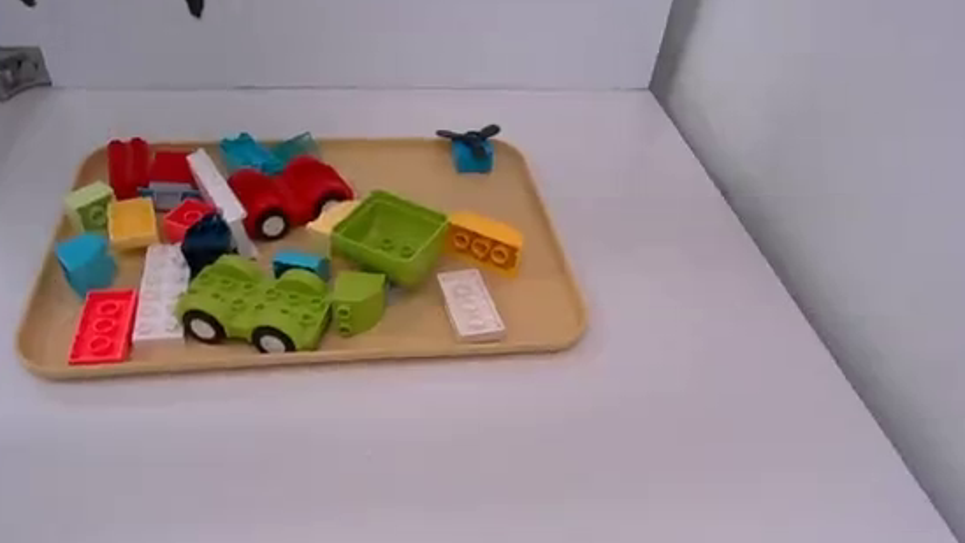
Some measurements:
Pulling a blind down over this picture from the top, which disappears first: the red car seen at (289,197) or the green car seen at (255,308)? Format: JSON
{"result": "the red car"}

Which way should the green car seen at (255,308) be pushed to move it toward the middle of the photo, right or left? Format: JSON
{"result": "right"}

